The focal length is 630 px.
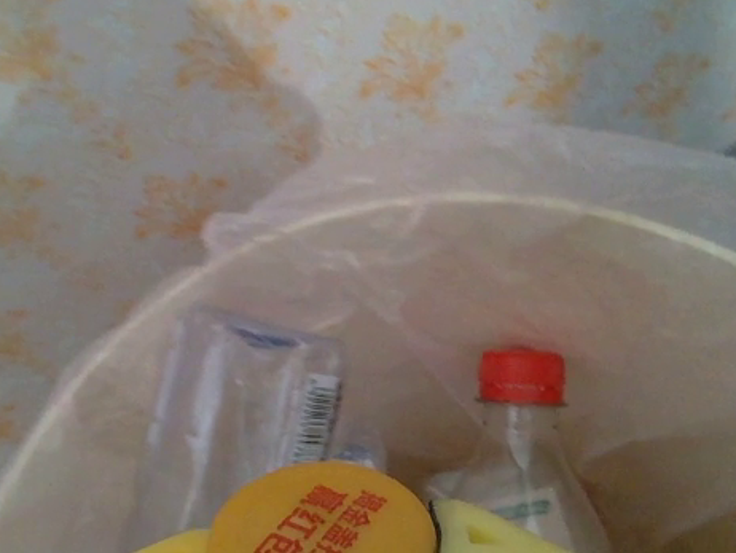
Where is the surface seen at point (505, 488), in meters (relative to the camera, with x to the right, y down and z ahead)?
(0.049, 0.075, 0.223)

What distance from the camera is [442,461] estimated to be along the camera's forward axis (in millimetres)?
317

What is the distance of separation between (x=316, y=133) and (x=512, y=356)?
17.0cm

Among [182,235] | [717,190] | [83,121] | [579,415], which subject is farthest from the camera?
[182,235]

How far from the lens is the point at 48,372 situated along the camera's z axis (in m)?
0.386

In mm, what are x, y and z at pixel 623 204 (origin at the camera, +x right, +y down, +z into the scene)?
(61, -17, 156)

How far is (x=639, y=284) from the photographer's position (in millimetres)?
168

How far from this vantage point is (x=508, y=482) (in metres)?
0.224

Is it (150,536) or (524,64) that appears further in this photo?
(524,64)

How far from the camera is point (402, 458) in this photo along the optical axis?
0.315m

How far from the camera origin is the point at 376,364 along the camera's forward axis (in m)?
0.250

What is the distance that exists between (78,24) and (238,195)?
120 mm

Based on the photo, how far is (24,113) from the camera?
265mm

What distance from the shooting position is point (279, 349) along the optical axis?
0.181 meters

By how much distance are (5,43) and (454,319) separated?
0.678 feet

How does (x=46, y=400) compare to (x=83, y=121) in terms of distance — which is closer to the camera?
(x=83, y=121)

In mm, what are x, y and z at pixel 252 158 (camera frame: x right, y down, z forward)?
(-61, -62, 330)

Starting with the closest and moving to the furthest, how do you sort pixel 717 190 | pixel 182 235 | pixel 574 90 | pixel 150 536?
pixel 717 190 → pixel 150 536 → pixel 182 235 → pixel 574 90

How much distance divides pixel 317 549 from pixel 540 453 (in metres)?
0.169

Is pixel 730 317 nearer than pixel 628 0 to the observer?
Yes

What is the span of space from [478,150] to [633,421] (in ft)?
0.395

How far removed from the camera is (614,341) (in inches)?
7.82

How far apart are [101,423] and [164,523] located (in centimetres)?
5.3
